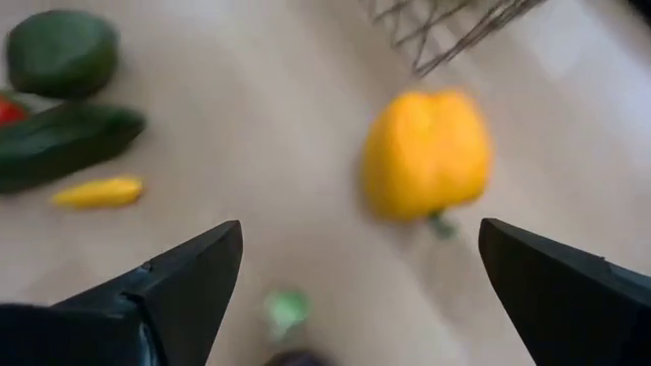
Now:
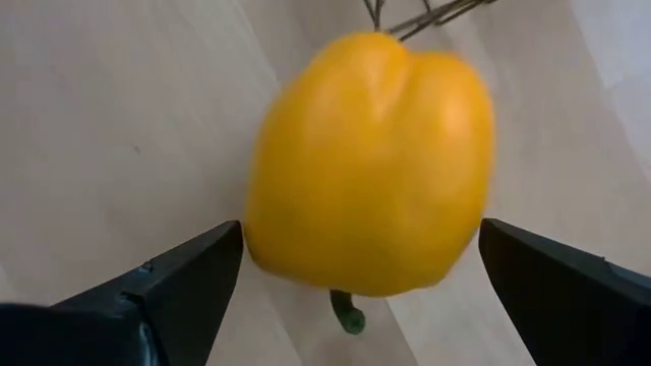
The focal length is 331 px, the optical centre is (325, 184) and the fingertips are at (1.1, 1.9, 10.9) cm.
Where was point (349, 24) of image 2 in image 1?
[403, 81]
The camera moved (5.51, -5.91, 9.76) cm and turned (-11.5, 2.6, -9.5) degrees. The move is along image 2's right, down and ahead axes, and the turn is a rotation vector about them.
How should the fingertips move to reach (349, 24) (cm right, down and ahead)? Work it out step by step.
Match in image 1: (403, 81)
Lens distortion: small
Without the rotation = (403, 81) rotated by (11.5, -2.6, 9.5) degrees = (416, 19)
Shift in x = 416 - 349 = 67 px
Pixels from centre = 416 - 325 = 91 px
Depth = (focal length · move right - pixels from centre · move ahead) / shift = (331 · 5.51 - 91 · 9.76) / 67 = (1823.81 - 888.16) / 67 = 935.65 / 67 = 14.0 cm
Right of the camera = (x - centre x) · depth / focal length = (349 - 325) · 14.0 / 331 = 1.0 cm
Down from the camera = (y - centre y) · depth / focal length = (24 - 184) · 14.0 / 331 = -6.8 cm
Offset = (right, down, depth) - fingertips = (1.0, -6.8, 14.0) - (1.1, 1.9, 10.9) = (-0.1, -8.7, 3.1) cm
Between the fingers? no
